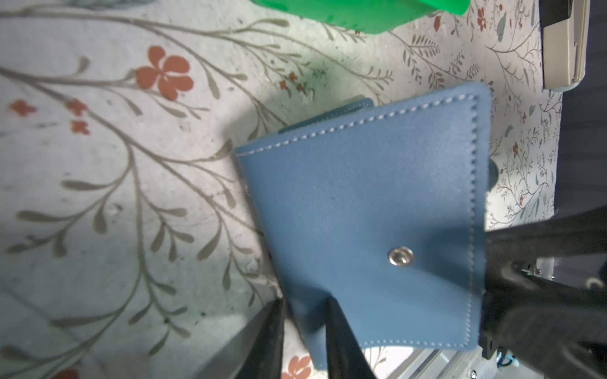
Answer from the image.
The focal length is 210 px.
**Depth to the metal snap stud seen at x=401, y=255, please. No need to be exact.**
0.08 m

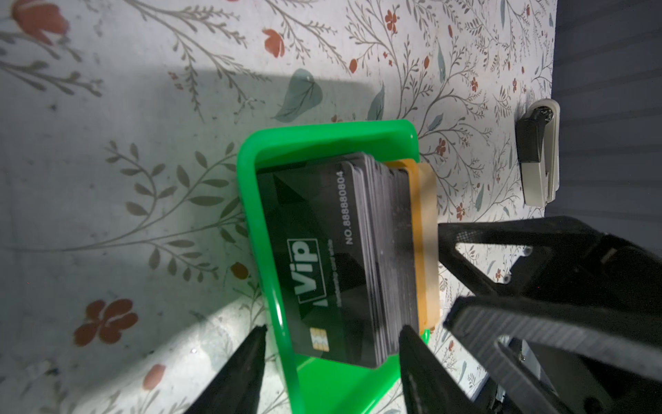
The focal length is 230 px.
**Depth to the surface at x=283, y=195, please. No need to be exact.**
0.10 m

